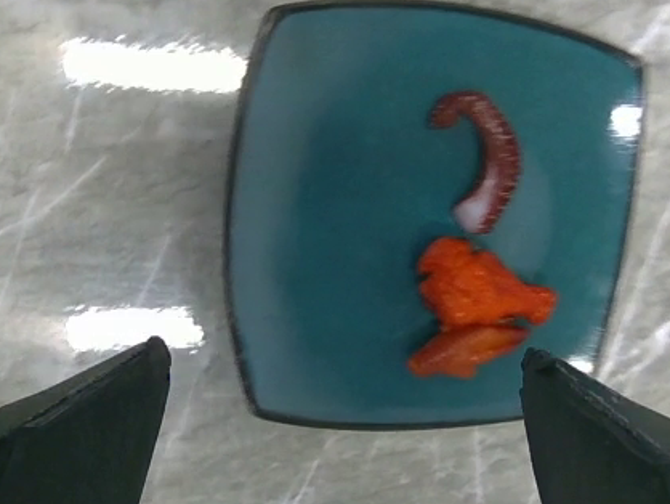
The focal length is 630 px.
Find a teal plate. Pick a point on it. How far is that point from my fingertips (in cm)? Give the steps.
Where the fingertips would meet: pixel (343, 359), depth: about 14.9 cm
Teal plate: pixel (347, 185), depth: about 26.6 cm
Forward = object depth - fingertip depth = 26.6 - 14.9 = 11.7 cm
Right of the fingertips: about -0.3 cm
Down from the fingertips: about -6.0 cm
Distance = sqrt(forward^2 + right^2 + down^2) = sqrt(11.7^2 + (-0.3)^2 + (-6.0)^2) = 13.2 cm
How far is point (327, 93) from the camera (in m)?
0.250
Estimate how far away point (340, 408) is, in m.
0.283
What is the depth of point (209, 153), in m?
0.263
